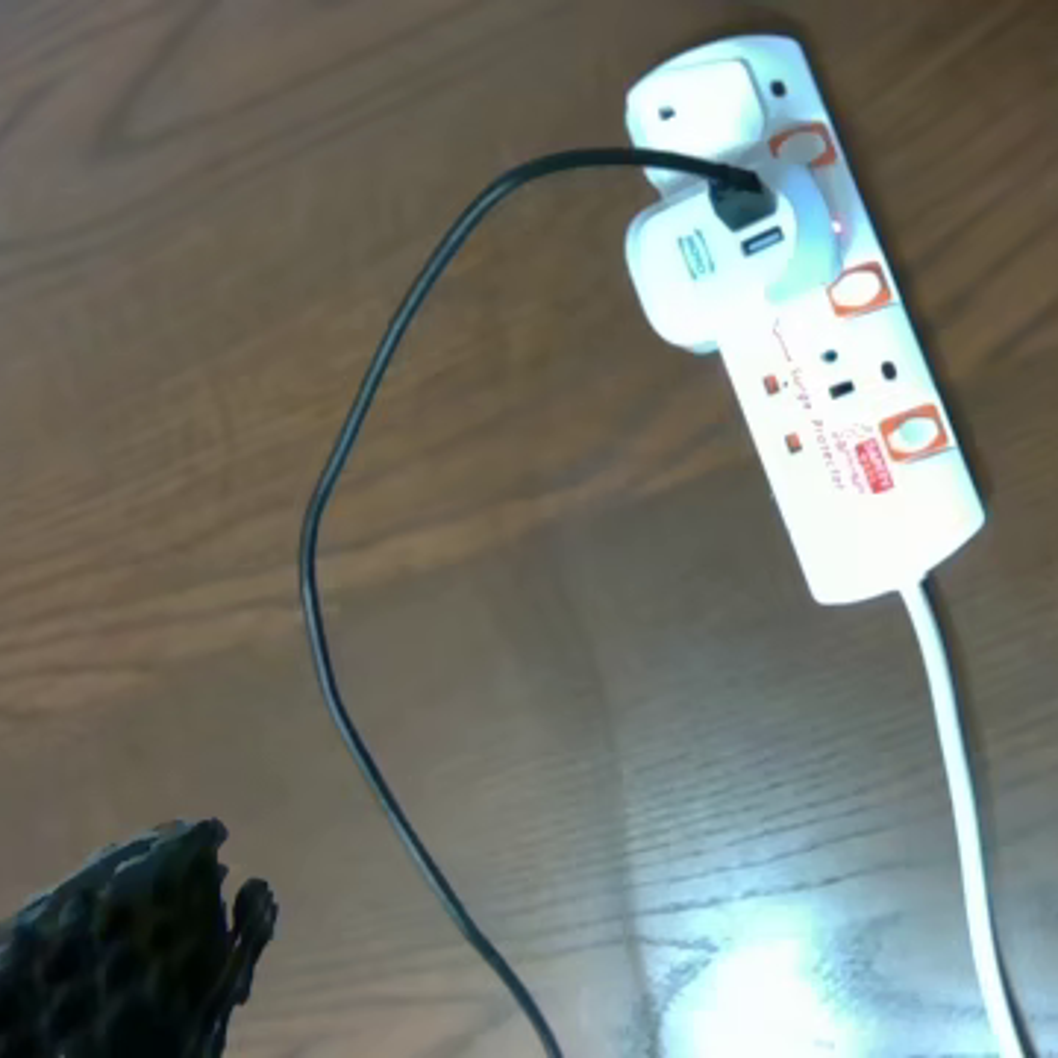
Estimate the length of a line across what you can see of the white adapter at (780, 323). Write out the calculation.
Physical size ≈ 20.6 cm
Edge pixels: (675, 60), (888, 592)
Apparent size = √((888 - 675)² + (592 - 60)²) = 573 px
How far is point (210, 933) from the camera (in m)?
0.094
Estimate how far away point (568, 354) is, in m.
0.388
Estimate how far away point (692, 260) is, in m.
0.314
